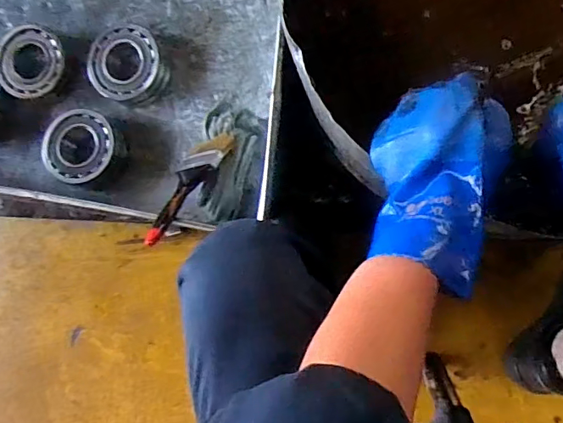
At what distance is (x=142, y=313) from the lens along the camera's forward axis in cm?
84.0

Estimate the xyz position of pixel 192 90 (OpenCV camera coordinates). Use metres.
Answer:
(-0.137, -0.184, 0.730)

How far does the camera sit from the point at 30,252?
2.859ft

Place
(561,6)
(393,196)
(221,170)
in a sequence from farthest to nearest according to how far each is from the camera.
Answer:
(221,170) → (561,6) → (393,196)

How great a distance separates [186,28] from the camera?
733mm

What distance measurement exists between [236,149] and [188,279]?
0.34m

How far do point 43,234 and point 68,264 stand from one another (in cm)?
7.3

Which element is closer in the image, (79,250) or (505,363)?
(505,363)

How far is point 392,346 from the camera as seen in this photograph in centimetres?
28.8

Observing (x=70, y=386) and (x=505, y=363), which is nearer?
(x=505, y=363)

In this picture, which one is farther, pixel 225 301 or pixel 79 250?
pixel 79 250

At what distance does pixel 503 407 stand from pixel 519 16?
1.934 feet

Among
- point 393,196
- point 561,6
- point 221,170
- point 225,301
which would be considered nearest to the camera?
point 225,301

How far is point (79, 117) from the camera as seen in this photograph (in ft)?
2.37

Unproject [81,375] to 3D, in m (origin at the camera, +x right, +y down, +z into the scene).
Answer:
(-0.360, 0.294, 0.857)

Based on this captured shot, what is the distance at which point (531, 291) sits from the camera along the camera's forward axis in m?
0.76

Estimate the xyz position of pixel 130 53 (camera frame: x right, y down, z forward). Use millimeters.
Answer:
(-223, -234, 707)

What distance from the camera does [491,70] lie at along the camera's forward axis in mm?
478

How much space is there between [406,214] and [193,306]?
0.593 ft

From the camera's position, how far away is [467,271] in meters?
0.36

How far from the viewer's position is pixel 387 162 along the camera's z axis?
427mm

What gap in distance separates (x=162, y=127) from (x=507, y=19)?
48.3cm

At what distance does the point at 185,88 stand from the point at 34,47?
0.24 metres
